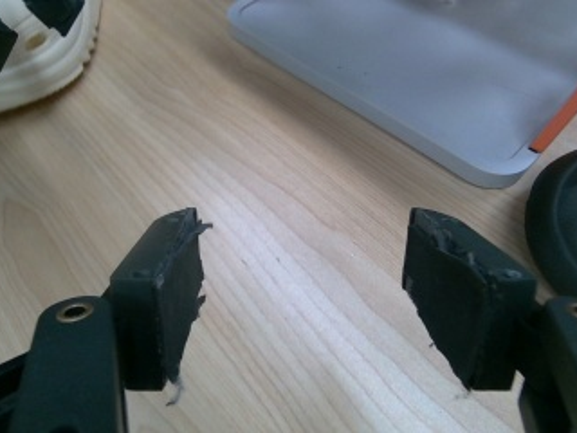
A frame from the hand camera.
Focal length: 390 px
Question: How far are the point at (287, 184) and the point at (242, 390) from each other in cm? Digits only.
Answer: 11.2

Question: How far are the point at (208, 206) and the point at (523, 221) from each other in cm? Digits only.
Answer: 16.9

Question: How far are the point at (35, 170) and the point at (565, 44) from each other in cm? Digits only.
Answer: 35.8

Question: I want to know how far the point at (287, 184) is from the camera. (in cm) Digits only.
Answer: 22.7

Question: Would you say the point at (35, 170) or the point at (242, 390) is farther from the camera?
Answer: point at (35, 170)

Question: Guess how far the point at (565, 44) is from the lens. (in cm) Digits only.
Answer: 27.1

Question: How far is the point at (525, 127) from me, looking through this camera in cm? Digits only.
Answer: 23.0

